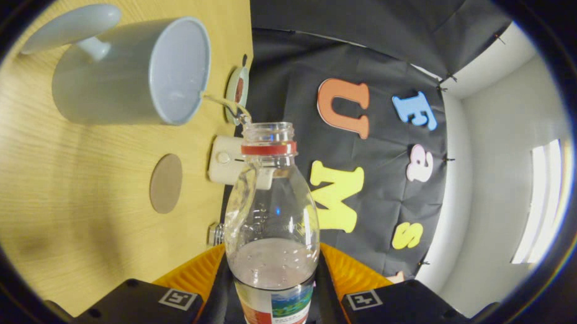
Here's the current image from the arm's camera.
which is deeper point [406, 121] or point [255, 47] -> point [406, 121]
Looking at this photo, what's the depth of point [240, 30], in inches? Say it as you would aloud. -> twenty-one inches
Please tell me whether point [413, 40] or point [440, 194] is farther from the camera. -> point [440, 194]
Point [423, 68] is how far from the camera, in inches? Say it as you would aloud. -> forty-two inches
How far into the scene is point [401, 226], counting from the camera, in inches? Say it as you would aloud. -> forty inches
